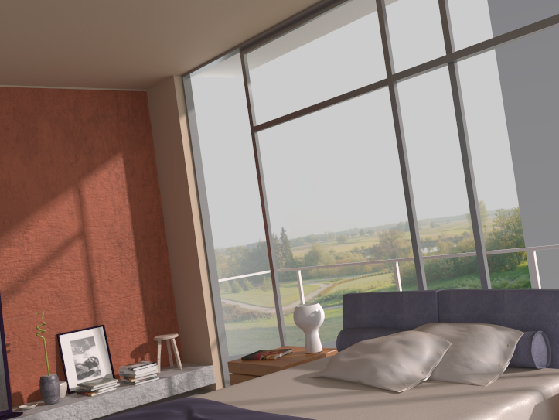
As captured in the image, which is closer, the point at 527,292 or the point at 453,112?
the point at 527,292

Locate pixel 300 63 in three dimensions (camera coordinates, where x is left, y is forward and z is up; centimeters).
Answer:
(-73, 2391, 510)

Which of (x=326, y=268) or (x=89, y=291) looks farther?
(x=326, y=268)

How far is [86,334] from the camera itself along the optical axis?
6.58 metres

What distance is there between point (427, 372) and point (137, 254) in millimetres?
4175

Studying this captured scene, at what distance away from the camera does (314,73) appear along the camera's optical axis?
940 inches

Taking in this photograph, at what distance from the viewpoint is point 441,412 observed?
2.91 m

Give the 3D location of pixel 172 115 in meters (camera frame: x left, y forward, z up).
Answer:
(1.07, 6.93, 0.95)

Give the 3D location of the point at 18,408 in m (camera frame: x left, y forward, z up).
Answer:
(2.24, 5.99, -1.71)

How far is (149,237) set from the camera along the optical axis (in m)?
7.12

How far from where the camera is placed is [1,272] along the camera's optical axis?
619 cm

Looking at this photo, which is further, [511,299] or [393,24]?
[393,24]

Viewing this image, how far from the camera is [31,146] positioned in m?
6.49

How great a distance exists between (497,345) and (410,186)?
156cm

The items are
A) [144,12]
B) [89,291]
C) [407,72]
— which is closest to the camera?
[407,72]

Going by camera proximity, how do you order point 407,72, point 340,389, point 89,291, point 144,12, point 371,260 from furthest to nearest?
point 371,260
point 89,291
point 144,12
point 407,72
point 340,389

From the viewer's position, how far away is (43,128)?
658 cm

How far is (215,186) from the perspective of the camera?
78.2 ft

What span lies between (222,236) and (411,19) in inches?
395

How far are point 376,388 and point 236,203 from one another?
20384 mm

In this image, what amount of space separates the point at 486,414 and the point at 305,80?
21.7m

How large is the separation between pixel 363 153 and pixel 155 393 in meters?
18.2

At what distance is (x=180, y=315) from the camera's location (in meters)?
7.15
